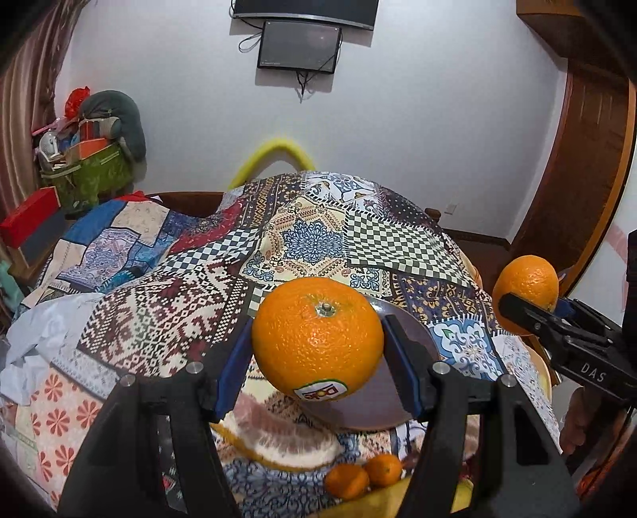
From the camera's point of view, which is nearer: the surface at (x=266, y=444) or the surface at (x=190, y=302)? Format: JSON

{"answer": "surface at (x=266, y=444)"}

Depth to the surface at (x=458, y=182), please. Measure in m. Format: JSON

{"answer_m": 1.49}

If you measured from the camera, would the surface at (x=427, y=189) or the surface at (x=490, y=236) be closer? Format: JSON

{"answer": "surface at (x=427, y=189)"}

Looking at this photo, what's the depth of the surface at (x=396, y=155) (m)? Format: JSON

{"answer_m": 1.36}

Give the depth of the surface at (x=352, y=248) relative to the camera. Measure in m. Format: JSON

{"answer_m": 0.45}

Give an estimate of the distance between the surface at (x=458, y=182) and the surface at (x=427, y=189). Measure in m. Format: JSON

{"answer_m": 0.26}

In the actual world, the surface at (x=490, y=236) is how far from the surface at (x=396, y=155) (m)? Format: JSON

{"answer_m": 1.26}

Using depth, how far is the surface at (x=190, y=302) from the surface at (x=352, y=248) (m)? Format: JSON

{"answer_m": 0.30}

